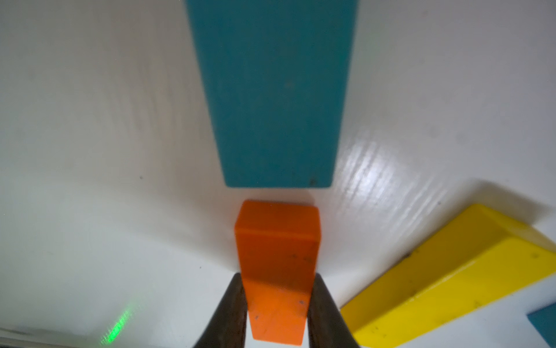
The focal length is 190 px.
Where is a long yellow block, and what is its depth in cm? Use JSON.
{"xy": [487, 254], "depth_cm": 6.0}
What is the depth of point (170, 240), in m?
0.091
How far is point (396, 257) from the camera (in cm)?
8.6
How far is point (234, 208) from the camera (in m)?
0.077
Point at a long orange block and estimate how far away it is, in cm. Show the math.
Position in the image: (276, 228)
Edge pixels: (241, 268), (314, 277)
Size in pixels = √((314 - 241)² + (277 - 268)²) = 74 px
True size ≈ 2.7 cm
Depth = focal length × true size / size in pixels = 190 × 2.7 / 74 = 6.9 cm
